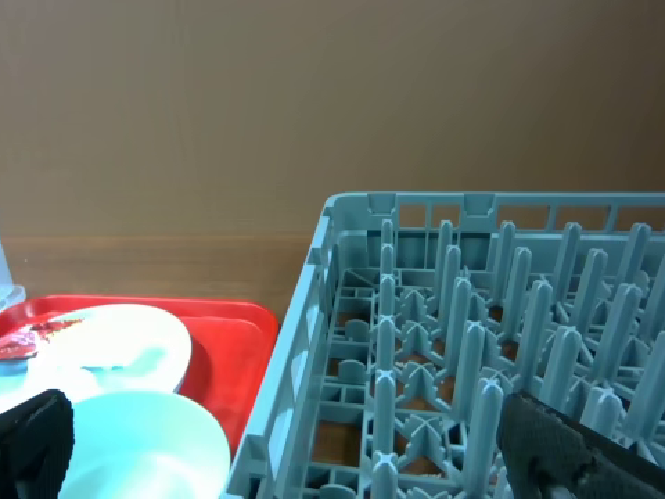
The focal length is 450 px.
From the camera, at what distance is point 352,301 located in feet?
1.428

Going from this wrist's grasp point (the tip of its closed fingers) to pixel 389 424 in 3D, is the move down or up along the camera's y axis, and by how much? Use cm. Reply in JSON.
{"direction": "down", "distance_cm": 6.3}

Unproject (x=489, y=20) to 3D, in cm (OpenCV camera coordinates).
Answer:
(16.8, -24.7, 50.1)

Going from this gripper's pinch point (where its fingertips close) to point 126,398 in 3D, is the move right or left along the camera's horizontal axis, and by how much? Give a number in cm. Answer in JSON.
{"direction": "left", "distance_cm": 12.5}

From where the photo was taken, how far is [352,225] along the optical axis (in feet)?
1.485

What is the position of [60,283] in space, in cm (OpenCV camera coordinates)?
(-33.6, 4.2, 52.1)

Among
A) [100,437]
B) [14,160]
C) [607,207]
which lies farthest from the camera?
[14,160]

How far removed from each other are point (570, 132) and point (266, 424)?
1.665 feet

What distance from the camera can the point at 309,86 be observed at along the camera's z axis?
21.05 inches

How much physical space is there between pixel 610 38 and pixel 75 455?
24.62 inches

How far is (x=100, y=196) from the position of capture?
600 mm

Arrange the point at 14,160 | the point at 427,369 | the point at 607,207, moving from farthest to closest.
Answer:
the point at 14,160 → the point at 607,207 → the point at 427,369

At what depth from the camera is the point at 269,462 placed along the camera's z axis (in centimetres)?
20.6

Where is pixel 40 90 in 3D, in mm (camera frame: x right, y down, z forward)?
(-378, -206, 542)

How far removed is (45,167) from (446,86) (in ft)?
1.764

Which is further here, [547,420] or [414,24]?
[414,24]

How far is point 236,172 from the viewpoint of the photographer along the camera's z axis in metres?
0.581

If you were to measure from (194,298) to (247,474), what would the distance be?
0.942ft

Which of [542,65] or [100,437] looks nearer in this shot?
[100,437]

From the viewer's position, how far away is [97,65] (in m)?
0.529

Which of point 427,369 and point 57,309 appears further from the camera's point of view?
point 57,309

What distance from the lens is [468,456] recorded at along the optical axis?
266mm

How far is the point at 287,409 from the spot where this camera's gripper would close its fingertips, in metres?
0.154

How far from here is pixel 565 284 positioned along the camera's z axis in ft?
1.392

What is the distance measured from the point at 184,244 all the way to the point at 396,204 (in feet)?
1.030

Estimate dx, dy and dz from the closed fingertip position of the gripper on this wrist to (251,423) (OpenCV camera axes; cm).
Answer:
(-2.7, 4.6, 11.0)

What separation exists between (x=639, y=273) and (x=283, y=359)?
34.9 centimetres
